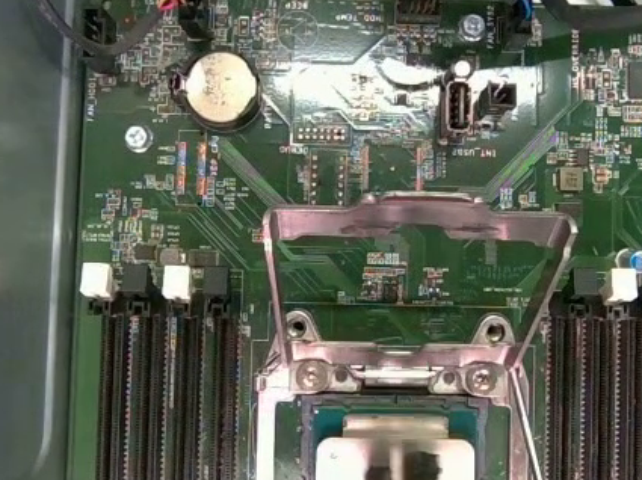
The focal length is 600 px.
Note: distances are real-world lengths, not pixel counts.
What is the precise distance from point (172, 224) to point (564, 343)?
0.116m

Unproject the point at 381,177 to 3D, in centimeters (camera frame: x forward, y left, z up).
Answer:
(17.1, -1.7, 1.8)

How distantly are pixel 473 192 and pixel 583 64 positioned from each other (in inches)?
1.99

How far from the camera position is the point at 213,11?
176 millimetres

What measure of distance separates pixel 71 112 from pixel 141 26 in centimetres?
3.4

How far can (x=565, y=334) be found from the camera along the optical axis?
0.538ft

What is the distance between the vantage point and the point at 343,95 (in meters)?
0.173

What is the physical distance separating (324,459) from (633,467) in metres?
0.087

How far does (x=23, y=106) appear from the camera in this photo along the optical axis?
0.150 m

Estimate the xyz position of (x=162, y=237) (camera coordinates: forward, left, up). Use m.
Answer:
(0.173, 0.045, 0.001)

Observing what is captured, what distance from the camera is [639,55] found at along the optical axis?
170 mm

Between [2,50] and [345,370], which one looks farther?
[345,370]

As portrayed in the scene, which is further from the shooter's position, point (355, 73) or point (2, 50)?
point (355, 73)

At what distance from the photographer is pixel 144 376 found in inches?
6.58

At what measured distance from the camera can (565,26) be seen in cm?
17.1

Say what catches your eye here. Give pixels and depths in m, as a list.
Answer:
- cpu [343,456]: 0.159 m

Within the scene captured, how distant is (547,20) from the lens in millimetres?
172
